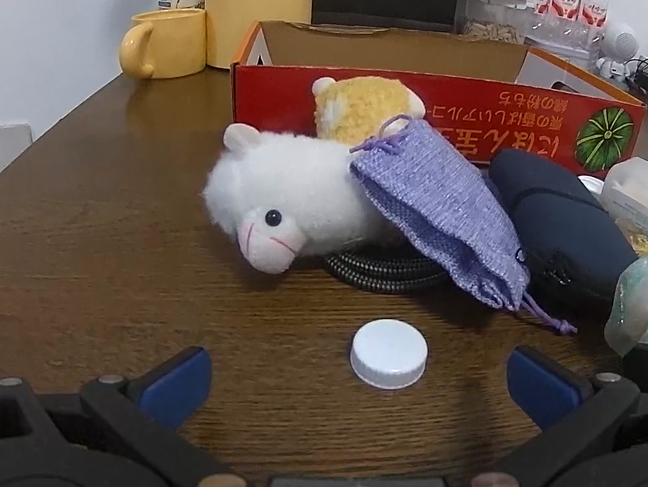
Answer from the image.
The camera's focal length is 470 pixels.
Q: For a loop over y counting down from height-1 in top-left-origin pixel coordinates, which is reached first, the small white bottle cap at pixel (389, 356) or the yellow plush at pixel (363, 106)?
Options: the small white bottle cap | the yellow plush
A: the small white bottle cap
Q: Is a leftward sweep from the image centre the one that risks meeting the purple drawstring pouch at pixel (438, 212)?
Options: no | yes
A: no
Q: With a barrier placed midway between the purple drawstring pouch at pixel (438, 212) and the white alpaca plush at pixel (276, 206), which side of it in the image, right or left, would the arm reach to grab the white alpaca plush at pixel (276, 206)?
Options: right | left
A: left
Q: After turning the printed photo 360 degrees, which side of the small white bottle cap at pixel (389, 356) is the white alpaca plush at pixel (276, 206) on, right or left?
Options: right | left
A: left
